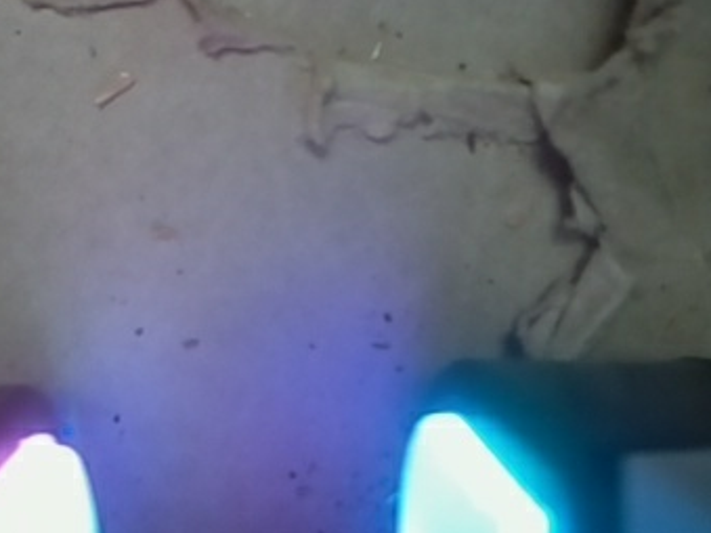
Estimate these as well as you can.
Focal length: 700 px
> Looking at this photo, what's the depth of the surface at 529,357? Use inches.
It's about 2.9 in away.
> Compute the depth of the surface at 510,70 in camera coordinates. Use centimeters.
Depth: 6.7 cm.
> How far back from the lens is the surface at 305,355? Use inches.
Close to 2.7 in.
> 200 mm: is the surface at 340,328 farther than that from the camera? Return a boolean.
False
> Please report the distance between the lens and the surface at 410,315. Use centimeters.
It's roughly 7.0 cm from the lens.
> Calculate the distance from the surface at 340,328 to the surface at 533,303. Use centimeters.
1.9 cm
